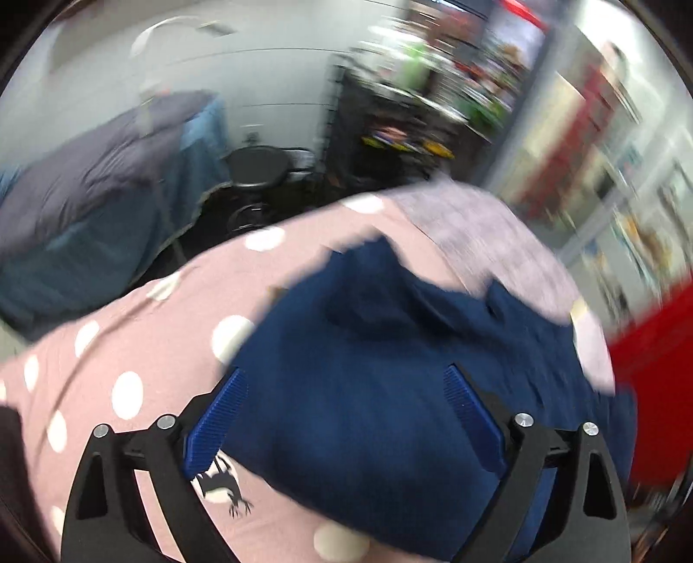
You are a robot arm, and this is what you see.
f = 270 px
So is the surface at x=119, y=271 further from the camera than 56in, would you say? No
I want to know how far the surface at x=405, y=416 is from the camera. Roughly 17.8cm
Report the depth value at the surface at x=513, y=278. Roughly 41.9cm
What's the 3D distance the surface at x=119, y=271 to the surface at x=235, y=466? Roughly 92.5cm
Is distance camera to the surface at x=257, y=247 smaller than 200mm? No
